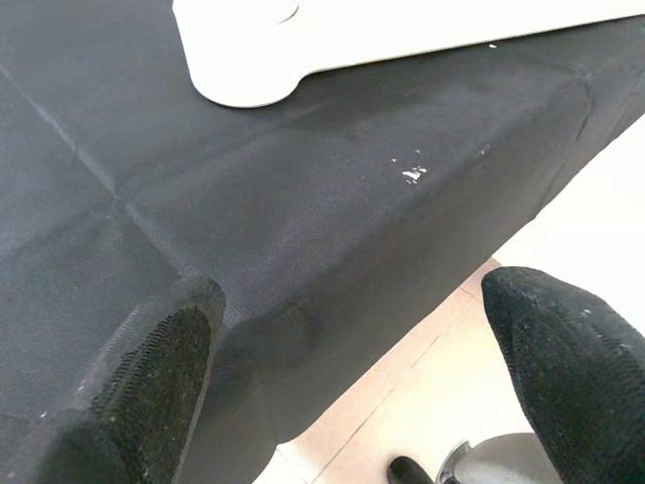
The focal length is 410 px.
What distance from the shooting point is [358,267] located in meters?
0.192

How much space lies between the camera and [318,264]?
0.180 metres

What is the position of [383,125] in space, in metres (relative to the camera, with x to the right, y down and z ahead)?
(0.032, -0.066, 0.228)

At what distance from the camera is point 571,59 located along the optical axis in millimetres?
297

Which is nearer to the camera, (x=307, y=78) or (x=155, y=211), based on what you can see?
(x=155, y=211)

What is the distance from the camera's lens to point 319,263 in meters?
0.181

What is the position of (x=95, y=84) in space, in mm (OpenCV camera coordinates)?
(-129, -89, 229)

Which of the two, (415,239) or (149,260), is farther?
(415,239)

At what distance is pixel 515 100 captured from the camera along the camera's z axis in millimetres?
260

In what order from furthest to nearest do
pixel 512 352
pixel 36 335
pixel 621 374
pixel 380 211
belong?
pixel 380 211 > pixel 36 335 > pixel 512 352 > pixel 621 374

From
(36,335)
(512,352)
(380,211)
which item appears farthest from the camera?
(380,211)

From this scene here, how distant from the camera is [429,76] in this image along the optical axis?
259mm

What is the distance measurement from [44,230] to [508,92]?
268 mm

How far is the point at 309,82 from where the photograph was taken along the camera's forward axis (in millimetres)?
237

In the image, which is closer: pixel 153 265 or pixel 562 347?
pixel 562 347

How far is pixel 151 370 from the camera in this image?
67 mm

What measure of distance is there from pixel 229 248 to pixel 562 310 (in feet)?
0.438

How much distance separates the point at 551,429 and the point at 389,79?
0.221 m

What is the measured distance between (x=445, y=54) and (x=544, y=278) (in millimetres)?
234

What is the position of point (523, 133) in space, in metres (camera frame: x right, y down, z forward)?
(0.120, -0.067, 0.250)

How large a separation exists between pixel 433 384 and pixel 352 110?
85.9cm

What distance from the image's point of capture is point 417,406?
909 millimetres

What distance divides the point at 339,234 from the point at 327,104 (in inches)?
3.36
